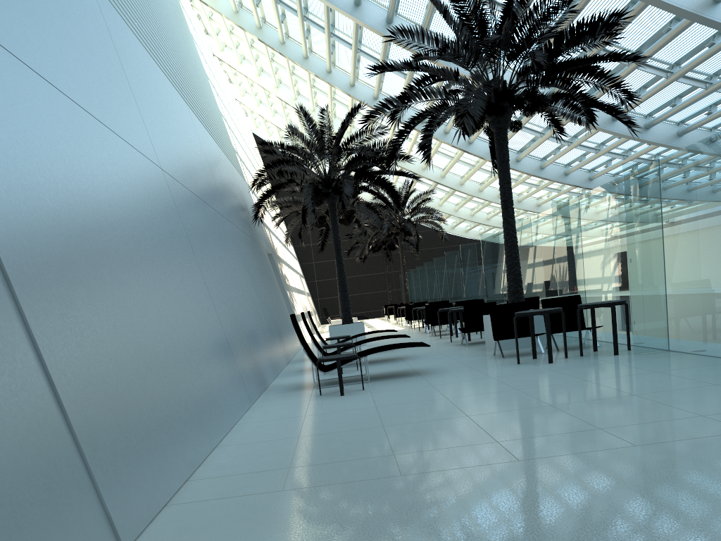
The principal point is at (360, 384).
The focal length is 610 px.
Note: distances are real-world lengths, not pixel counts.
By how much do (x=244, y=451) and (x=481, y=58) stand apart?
28.3ft

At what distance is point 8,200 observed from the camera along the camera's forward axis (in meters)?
3.48

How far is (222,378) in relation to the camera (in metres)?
7.20

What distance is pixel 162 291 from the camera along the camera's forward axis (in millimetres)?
5970

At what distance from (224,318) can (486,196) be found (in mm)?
23282

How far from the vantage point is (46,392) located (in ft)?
10.5

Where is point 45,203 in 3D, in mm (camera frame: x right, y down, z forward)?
(-2039, -1174, 3972)

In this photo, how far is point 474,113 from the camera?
9931mm

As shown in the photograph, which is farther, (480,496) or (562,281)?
(562,281)

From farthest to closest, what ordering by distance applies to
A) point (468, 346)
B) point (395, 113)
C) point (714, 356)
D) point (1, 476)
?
point (468, 346) > point (395, 113) > point (714, 356) > point (1, 476)

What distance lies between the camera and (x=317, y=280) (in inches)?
1642

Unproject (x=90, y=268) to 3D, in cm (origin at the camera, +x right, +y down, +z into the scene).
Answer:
(-191, -83, 434)

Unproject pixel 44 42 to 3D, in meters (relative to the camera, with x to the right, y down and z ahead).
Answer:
(-2.61, -2.83, 5.08)

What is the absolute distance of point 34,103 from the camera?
440 centimetres

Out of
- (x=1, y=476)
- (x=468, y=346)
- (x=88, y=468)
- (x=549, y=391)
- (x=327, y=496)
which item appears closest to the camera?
(x=1, y=476)

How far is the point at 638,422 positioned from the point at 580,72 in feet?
29.4

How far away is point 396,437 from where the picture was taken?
213 inches

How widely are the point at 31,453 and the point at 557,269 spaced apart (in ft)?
33.7

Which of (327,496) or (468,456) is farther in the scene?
(468,456)

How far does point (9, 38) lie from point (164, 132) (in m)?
4.84

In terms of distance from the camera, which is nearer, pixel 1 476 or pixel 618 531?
pixel 1 476

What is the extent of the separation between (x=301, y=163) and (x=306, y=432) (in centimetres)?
1205

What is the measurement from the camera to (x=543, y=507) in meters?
3.31
